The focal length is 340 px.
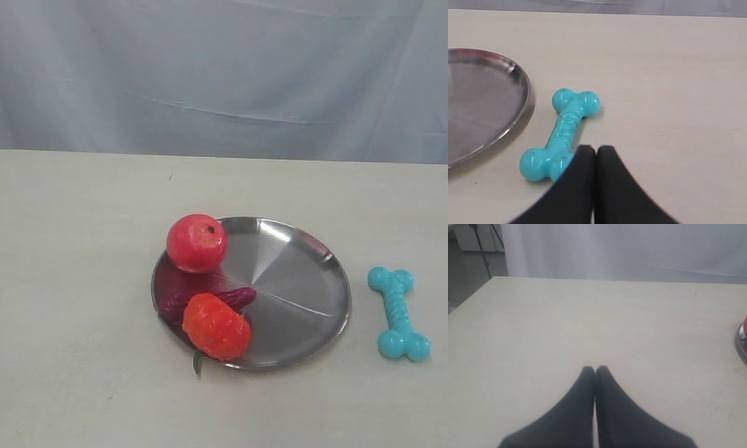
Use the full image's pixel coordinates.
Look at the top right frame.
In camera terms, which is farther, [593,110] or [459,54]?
[459,54]

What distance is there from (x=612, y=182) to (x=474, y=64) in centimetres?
45.5

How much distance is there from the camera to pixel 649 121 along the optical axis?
411 mm

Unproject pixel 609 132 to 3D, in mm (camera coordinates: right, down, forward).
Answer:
(14, 23, 395)

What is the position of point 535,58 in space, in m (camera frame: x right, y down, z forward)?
(-0.099, -0.085, 0.528)

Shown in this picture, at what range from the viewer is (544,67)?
0.505 metres

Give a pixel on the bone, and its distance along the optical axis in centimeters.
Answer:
(563, 132), 35.7 centimeters

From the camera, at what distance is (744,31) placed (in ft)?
2.005

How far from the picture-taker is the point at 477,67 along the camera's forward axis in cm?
49.1

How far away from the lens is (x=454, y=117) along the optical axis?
408 millimetres

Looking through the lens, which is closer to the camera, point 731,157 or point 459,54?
point 731,157

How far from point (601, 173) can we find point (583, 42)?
0.496 m

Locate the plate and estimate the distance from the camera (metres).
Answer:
(473,106), 0.424 metres

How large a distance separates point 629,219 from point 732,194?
11.35 inches

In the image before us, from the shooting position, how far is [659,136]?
1.278ft

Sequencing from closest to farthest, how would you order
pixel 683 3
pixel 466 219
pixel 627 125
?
pixel 466 219
pixel 627 125
pixel 683 3

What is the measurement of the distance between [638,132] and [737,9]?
654mm

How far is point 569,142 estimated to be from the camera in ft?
1.154

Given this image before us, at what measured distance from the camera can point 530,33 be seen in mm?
596
